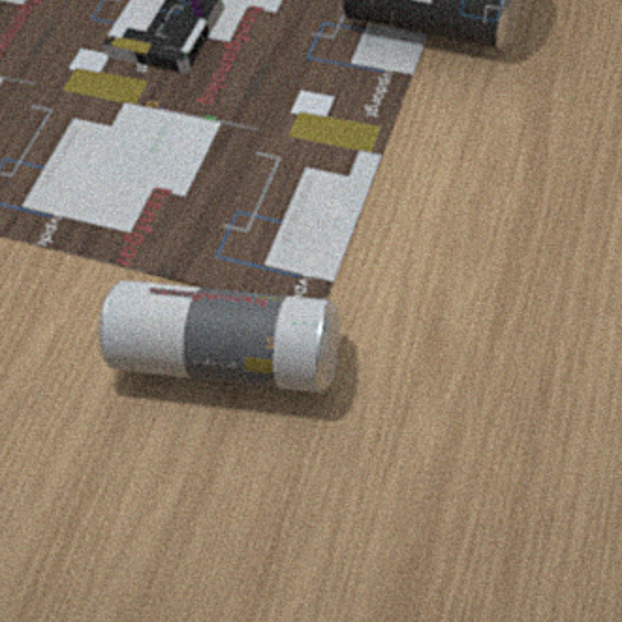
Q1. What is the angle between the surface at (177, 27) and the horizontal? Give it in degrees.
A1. approximately 0 deg

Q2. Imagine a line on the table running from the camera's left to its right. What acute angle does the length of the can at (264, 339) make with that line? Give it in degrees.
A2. approximately 10 deg

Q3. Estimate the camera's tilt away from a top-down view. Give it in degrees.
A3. approximately 30 deg

